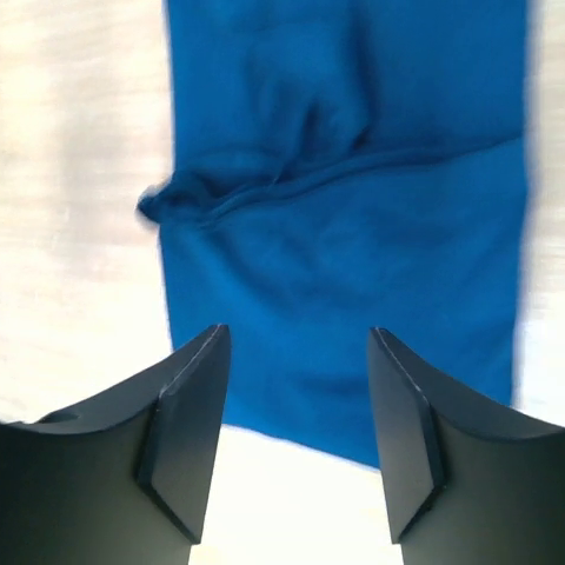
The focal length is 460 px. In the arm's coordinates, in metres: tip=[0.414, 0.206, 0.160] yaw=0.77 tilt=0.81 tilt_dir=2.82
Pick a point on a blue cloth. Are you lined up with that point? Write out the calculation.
Blue cloth: at (343, 197)
Going straight down, the gripper lands at: (400, 278)
Offset right in the image ~ -0.035 m
Offset up in the image ~ 0.045 m
Image right, in the arm's axes = (cos(yaw), sin(yaw)) = (cos(0.77), sin(0.77)) = (0.718, 0.696)
Image up, in the arm's axes = (-sin(yaw), cos(yaw)) = (-0.696, 0.718)
Move = offset right * image right + offset up * image up = -0.035 * (0.718, 0.696) + 0.045 * (-0.696, 0.718) = (-0.056, 0.008) m
Target = tip + move = (0.414, 0.206) + (-0.056, 0.008) = (0.358, 0.214) m
Distance to move = sqrt((-0.056)**2 + 0.008**2) = 0.057 m
Lined up (within 0.02 m)? 0.057 >= 0.02, so no
